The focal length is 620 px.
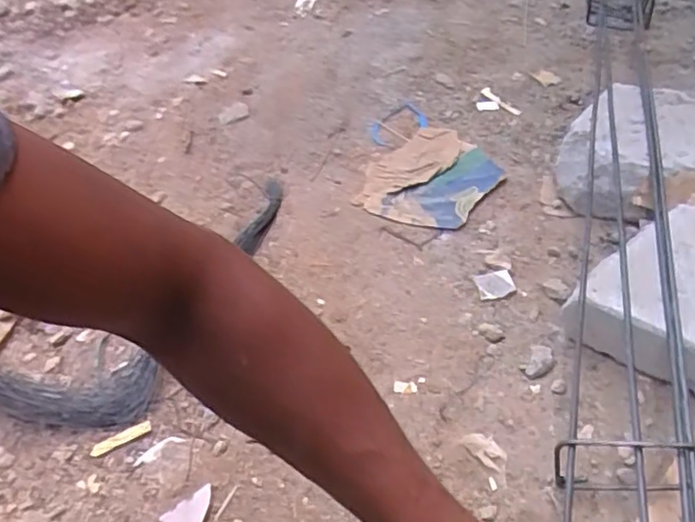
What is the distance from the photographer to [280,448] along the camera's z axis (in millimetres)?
365

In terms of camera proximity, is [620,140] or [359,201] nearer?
[620,140]

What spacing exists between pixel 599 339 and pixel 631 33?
612mm

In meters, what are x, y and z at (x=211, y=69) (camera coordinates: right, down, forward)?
(-0.249, -0.356, 1.175)

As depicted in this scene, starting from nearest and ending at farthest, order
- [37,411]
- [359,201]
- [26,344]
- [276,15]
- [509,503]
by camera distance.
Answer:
[509,503], [37,411], [26,344], [359,201], [276,15]

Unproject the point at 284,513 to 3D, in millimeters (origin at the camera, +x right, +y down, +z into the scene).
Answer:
(-57, 232, 578)

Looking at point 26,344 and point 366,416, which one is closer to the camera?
point 366,416

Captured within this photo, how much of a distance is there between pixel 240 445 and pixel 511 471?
265 millimetres

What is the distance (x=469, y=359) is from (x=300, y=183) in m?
0.41

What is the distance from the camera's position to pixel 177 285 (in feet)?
1.03

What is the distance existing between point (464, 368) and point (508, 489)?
0.14 metres

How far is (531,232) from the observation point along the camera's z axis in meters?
0.77

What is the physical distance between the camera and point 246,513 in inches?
23.02

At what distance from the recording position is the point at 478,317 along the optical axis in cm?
69.0

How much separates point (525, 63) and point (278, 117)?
1.376 feet

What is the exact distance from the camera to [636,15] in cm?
96.8

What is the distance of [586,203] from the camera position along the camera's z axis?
2.428ft

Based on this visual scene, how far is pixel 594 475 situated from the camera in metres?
0.54

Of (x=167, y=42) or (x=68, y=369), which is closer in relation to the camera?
(x=68, y=369)

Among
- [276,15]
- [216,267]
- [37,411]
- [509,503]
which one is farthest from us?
[276,15]

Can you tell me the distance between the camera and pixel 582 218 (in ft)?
2.46

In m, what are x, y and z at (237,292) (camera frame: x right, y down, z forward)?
(-0.056, 0.016, 0.325)

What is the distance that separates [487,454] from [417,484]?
0.788 ft
